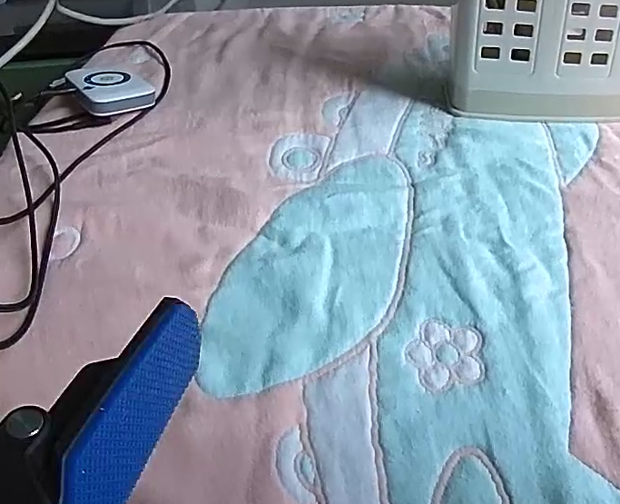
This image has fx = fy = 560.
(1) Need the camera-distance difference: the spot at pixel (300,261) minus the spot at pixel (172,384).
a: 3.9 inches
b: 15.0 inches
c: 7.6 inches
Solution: c
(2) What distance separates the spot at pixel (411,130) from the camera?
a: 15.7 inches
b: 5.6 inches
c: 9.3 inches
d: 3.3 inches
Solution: a
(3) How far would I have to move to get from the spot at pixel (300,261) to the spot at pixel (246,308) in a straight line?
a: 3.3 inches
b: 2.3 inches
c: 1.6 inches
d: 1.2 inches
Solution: c
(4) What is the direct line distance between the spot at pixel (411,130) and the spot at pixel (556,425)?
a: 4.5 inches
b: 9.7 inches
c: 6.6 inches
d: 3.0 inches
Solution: b
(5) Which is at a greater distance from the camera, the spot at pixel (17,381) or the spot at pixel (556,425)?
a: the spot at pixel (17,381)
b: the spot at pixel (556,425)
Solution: a
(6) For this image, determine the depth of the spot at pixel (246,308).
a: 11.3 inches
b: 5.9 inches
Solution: a
